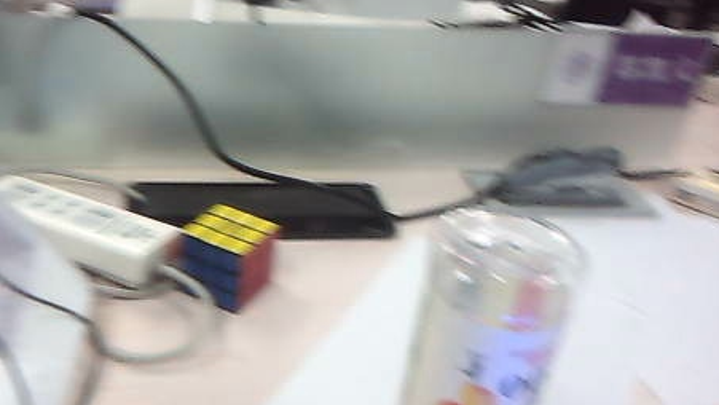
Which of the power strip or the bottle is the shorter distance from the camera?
bottle
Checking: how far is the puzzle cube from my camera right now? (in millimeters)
548
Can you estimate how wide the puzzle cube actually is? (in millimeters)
78
